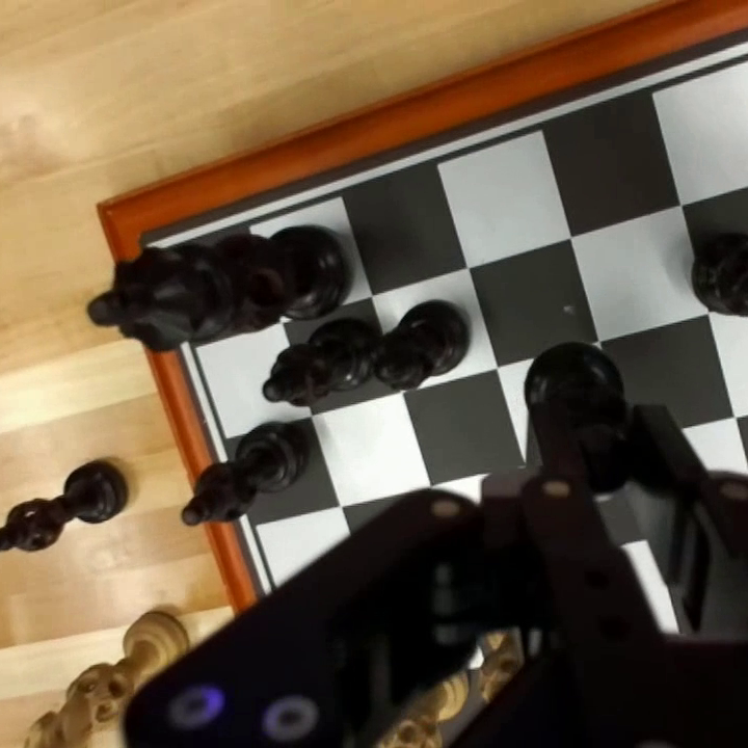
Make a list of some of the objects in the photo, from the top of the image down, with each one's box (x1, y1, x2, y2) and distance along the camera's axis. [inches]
1. wooden chess piece: [87, 226, 350, 351]; 7.6 in
2. wooden chess piece: [25, 611, 190, 748]; 12.3 in

